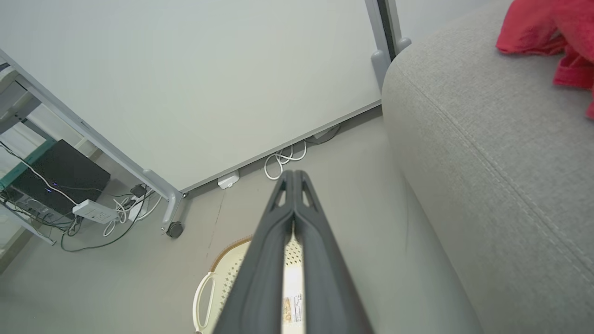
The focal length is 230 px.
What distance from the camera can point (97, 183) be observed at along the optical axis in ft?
5.944

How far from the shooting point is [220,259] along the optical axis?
0.519 meters

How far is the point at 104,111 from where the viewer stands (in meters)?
0.735

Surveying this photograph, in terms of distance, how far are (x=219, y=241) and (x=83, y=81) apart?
2.177 ft

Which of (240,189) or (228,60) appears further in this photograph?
(240,189)

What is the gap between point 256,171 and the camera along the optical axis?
0.968m

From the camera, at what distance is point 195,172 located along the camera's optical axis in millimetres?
942

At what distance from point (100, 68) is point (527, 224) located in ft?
3.137

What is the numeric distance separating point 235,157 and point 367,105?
0.537 meters

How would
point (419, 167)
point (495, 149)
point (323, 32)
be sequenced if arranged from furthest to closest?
point (323, 32) > point (419, 167) > point (495, 149)

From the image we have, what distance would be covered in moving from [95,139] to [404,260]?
105.1 centimetres

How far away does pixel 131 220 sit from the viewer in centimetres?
119.4

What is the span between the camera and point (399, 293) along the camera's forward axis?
44.7 centimetres

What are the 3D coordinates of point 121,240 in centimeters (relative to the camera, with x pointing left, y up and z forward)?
(87.5, -38.4, 110.9)

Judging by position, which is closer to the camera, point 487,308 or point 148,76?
point 487,308

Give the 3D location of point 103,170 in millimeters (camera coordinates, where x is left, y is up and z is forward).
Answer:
(1676, -49, 1924)

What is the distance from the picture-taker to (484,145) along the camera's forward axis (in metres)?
0.211

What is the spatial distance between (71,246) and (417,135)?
6.373 ft

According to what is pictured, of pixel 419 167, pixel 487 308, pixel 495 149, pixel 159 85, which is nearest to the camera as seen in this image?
pixel 495 149

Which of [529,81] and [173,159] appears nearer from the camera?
[529,81]

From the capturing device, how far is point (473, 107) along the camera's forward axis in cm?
23.7

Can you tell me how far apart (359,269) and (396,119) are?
1.135ft

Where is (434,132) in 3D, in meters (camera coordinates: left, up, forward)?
(-0.171, 0.039, 0.275)
